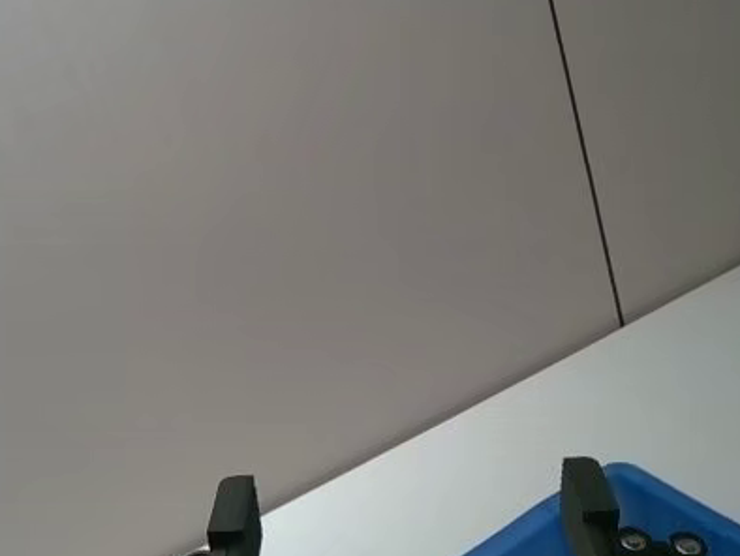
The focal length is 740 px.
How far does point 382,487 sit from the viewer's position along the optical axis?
0.566 meters

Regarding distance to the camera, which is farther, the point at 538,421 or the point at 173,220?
the point at 538,421

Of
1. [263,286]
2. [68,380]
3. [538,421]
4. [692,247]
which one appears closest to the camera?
[68,380]

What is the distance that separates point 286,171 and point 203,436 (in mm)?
205

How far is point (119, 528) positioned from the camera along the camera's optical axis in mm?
541

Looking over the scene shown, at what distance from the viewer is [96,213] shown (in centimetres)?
49.4

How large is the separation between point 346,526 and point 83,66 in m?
0.361

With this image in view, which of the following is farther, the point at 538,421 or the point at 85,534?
the point at 538,421

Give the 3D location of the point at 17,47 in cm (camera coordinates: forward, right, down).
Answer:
(45.6, -22.2, -14.5)

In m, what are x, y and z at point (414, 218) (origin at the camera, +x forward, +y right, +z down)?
(0.585, 0.035, -0.047)

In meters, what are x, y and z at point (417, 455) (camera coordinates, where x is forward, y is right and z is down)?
(0.588, 0.038, 0.139)

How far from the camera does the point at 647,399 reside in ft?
1.890

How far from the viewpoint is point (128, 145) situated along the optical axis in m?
0.493

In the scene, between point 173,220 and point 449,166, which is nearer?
point 173,220

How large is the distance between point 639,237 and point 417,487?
0.310 meters

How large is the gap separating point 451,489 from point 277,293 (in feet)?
0.626

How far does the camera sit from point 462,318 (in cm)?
62.0

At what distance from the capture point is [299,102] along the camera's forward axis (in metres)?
0.531

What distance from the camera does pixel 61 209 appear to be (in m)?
0.485

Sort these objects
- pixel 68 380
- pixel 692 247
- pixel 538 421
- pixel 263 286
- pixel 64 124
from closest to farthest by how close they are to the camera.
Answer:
pixel 64 124, pixel 68 380, pixel 263 286, pixel 538 421, pixel 692 247

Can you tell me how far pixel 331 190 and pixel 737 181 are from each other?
0.413m

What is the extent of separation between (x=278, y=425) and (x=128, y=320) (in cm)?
14.2

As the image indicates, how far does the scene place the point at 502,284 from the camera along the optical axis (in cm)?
62.9
